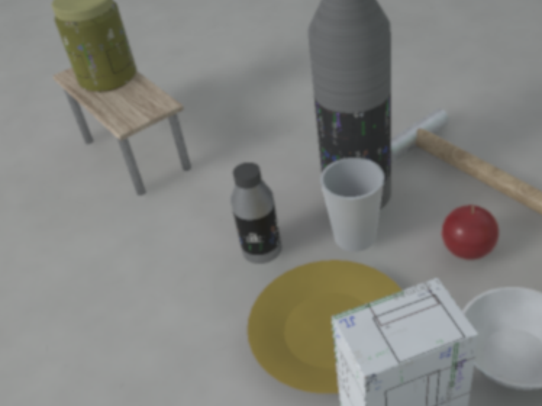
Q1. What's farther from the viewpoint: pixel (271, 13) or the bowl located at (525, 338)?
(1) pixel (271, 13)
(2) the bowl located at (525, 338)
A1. 1

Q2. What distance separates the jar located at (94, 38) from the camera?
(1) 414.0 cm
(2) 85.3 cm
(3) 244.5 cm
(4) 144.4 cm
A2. 2

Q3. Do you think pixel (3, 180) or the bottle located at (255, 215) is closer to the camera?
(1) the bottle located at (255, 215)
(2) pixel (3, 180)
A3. 1

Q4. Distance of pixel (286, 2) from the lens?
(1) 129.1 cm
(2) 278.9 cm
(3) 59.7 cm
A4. 1

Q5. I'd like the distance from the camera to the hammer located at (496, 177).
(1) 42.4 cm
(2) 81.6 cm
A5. 2

